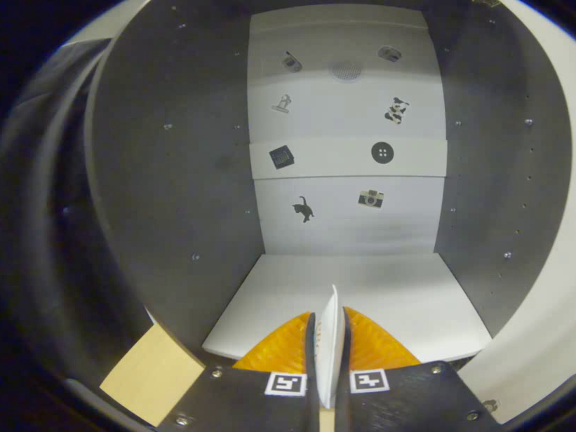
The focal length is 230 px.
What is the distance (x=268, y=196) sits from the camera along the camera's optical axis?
0.413m

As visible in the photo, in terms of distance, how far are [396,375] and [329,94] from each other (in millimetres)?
406

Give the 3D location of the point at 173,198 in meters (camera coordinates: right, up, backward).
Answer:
(-0.119, 0.021, -0.216)

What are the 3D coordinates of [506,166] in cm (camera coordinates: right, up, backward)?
(21.7, 6.2, -14.9)

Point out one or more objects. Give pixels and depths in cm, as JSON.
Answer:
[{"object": "white cabinet floor", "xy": [364, 290], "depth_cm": 29.6}, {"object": "open cabinet", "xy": [168, 171], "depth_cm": 20.6}]

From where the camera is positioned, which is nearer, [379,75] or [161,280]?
[161,280]

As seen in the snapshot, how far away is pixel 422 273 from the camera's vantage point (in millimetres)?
308

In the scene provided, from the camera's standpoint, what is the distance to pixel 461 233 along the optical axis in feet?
0.864

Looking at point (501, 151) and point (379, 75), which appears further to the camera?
point (379, 75)

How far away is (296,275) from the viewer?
13.92 inches

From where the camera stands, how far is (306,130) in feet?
1.176

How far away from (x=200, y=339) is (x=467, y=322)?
326 mm

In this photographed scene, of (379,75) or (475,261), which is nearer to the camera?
(475,261)

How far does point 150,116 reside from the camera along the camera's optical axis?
0.168m

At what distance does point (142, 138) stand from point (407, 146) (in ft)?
1.199

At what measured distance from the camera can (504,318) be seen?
0.131 m

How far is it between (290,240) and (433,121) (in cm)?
35.9

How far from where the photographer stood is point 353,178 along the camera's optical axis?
36.6 centimetres
